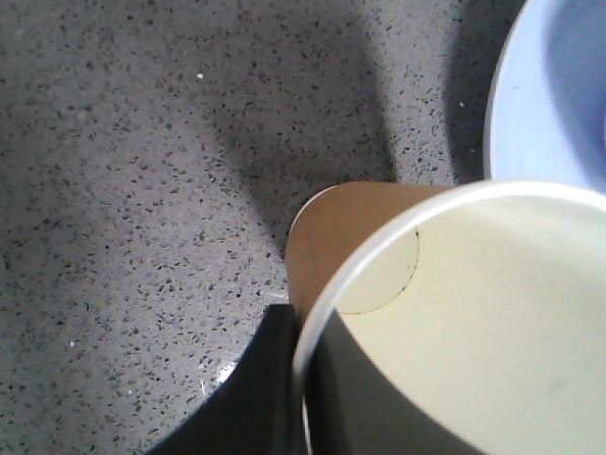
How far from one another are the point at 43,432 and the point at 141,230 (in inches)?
3.72

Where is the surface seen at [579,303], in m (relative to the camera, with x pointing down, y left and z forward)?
(0.019, -0.068, 0.127)

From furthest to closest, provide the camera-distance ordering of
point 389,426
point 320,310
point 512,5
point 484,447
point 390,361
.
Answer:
point 512,5, point 390,361, point 484,447, point 320,310, point 389,426

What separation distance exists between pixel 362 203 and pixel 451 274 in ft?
0.20

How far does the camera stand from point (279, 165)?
0.23m

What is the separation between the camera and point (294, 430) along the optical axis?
0.10 m

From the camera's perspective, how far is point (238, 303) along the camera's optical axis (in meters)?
0.23

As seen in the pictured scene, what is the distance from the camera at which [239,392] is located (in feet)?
0.26

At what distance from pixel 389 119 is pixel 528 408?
140mm

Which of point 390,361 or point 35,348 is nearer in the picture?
point 390,361

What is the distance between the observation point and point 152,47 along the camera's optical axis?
0.691 ft

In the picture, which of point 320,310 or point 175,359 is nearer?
point 320,310

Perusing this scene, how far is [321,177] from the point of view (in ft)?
0.75

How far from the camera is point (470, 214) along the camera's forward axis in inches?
5.95

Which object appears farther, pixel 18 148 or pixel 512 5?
pixel 512 5

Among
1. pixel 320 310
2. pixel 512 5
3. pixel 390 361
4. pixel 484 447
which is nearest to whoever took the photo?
pixel 320 310

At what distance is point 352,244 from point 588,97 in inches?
7.74

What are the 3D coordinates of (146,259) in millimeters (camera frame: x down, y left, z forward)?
(14, 68, 219)

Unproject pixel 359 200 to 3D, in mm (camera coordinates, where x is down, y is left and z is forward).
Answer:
(-8, -17, 148)

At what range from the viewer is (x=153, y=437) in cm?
22.6

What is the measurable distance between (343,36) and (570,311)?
0.15 metres

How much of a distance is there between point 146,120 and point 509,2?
0.18 meters

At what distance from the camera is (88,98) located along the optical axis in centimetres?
20.8
